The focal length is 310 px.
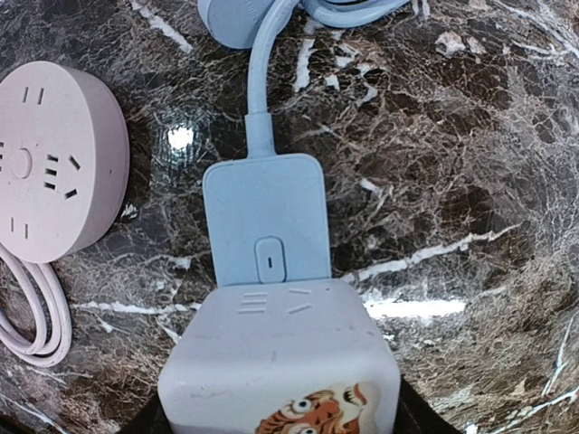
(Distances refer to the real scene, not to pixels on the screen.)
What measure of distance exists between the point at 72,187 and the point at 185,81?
6.9 centimetres

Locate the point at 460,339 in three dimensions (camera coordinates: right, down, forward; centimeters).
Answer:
(10.0, 6.8, 14.5)

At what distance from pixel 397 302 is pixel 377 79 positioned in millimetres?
106

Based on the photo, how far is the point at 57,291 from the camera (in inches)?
5.91

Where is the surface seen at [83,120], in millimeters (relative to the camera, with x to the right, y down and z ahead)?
(-82, -40, 106)

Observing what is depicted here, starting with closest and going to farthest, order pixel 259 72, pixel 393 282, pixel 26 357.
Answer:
pixel 259 72 → pixel 393 282 → pixel 26 357

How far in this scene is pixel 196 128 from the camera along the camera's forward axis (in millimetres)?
133

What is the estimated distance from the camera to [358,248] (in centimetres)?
13.9

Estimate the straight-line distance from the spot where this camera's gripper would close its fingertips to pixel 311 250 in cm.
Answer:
4.7

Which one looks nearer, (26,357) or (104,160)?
(104,160)

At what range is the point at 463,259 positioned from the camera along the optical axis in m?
0.136

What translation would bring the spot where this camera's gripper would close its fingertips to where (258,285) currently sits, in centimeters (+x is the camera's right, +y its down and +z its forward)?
(-1.1, -2.9, 2.0)

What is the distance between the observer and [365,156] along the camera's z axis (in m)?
0.131

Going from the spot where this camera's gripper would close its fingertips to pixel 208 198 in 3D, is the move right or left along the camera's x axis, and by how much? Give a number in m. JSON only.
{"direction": "left", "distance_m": 0.029}

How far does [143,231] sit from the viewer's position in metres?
0.144

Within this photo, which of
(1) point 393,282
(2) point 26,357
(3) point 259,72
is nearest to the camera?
(3) point 259,72

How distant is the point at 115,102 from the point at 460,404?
0.265 metres

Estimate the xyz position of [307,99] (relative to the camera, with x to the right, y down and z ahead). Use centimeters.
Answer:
(1.1, -5.2, 12.8)

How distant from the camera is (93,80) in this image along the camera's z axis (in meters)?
0.120

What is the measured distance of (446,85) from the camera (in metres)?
0.122

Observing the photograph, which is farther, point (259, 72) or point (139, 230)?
point (139, 230)

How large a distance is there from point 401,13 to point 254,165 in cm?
10.2

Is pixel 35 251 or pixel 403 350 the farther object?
pixel 403 350

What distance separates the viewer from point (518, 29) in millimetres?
111

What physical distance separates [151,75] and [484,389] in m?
0.265

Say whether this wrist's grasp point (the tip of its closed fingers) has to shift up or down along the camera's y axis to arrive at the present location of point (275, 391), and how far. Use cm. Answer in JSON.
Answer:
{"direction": "up", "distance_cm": 1.8}

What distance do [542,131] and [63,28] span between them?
10.76 inches
